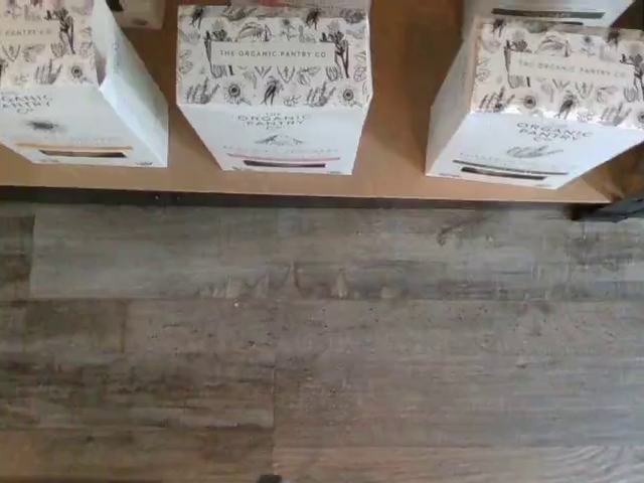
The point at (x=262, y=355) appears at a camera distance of 60.7cm.
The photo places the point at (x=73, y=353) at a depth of 60.4cm.
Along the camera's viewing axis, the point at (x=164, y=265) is 61.7cm out.
